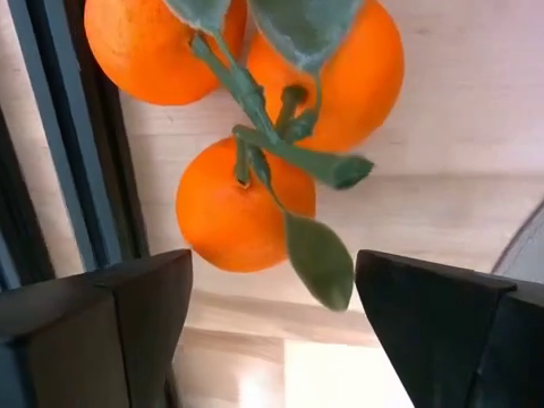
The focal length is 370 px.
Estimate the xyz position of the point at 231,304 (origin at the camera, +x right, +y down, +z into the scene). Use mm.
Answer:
(-18, 44, 160)

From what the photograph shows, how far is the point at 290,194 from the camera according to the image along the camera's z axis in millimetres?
107

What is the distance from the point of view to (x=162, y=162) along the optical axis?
5.60 inches

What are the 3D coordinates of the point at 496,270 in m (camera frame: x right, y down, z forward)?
(0.082, 0.024, 0.140)

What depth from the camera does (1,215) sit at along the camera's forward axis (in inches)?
6.01

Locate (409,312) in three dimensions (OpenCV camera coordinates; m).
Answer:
(0.031, 0.024, 0.085)

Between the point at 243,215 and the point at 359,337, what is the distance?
0.09m

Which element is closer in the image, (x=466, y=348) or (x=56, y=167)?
(x=466, y=348)

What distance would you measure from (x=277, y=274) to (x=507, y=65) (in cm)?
10.6

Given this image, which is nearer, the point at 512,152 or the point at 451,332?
the point at 451,332

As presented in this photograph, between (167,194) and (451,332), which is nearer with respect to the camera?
(451,332)

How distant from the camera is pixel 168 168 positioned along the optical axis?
14.3 cm

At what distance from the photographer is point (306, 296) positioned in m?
0.15

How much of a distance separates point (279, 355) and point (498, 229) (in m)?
0.10

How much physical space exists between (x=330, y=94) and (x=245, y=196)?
36mm

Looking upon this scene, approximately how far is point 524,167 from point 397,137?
1.64 inches

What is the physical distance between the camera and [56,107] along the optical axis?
13.1 cm

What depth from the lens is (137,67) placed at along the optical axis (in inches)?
3.94

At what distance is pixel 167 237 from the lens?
0.15 meters

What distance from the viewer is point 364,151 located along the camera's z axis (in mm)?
132

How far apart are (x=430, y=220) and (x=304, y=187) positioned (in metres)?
0.06
